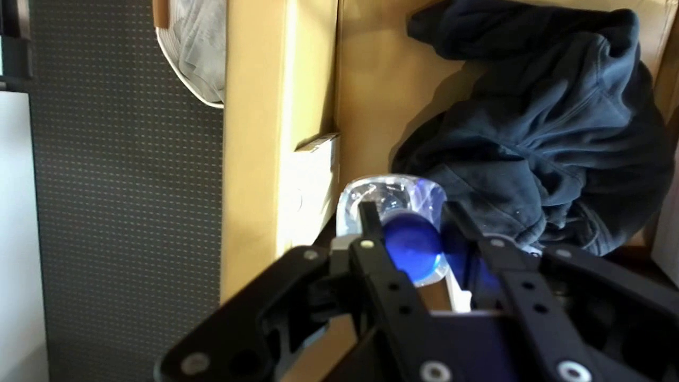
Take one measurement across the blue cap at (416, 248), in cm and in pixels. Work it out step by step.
True size ≈ 3.0 cm
Opposite edges: (398, 213), (430, 274)
Size in pixels = sqrt((430 - 398)^2 + (274 - 213)^2) = 69 px
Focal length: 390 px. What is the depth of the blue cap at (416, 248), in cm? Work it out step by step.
Depth = focal length * true size / size in pixels = 390 * 3.0 / 69 = 17.0 cm
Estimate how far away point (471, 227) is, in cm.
14.4
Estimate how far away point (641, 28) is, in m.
0.599
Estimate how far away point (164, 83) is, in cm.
132.0
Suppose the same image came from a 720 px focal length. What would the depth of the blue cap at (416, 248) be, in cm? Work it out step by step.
Depth = focal length * true size / size in pixels = 720 * 3.0 / 69 = 31.3 cm
